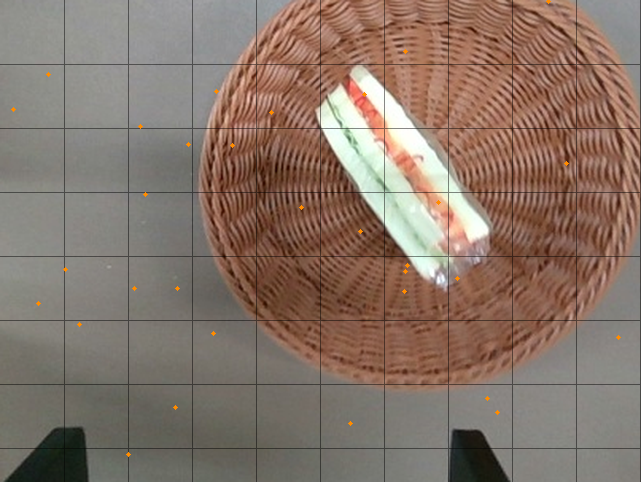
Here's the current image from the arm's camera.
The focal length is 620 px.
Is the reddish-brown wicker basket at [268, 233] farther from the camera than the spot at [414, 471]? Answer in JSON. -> {"value": false}
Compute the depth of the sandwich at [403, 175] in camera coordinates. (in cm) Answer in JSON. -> {"value_cm": 36.5}
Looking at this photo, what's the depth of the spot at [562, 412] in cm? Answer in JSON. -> {"value_cm": 51.5}
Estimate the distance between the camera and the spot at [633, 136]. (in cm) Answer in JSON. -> {"value_cm": 39.2}
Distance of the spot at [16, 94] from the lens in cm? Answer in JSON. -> {"value_cm": 45.4}
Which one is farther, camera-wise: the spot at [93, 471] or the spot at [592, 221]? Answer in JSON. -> {"value": "spot at [93, 471]"}
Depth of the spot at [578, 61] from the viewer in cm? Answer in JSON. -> {"value_cm": 38.8}
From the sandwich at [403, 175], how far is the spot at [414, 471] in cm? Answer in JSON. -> {"value_cm": 29.7}
